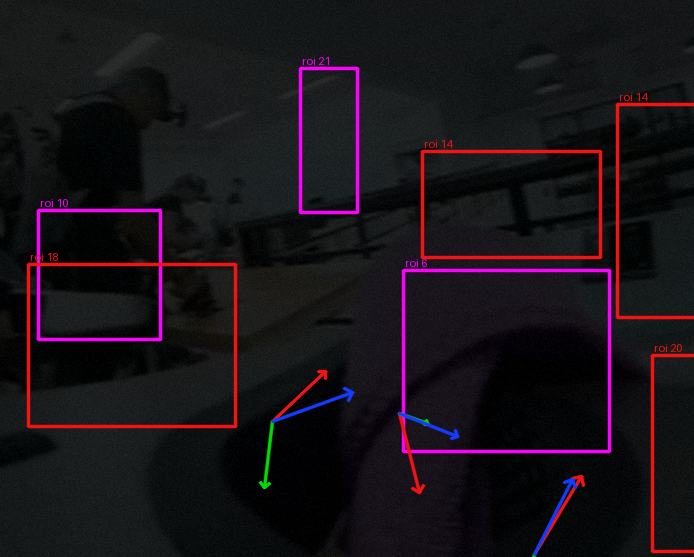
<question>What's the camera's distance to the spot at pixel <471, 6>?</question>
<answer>About 3.53 m</answer>
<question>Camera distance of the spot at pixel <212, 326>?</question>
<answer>About 1.21 m</answer>
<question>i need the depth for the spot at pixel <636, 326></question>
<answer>About 0.51 m</answer>
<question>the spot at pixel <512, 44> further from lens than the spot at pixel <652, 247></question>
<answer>Yes</answer>
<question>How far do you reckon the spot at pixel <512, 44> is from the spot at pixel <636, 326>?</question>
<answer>About 5.48 m</answer>
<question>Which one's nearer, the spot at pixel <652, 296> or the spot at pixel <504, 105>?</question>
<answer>The spot at pixel <652, 296></answer>
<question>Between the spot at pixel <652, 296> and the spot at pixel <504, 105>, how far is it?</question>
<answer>About 6.20 m</answer>
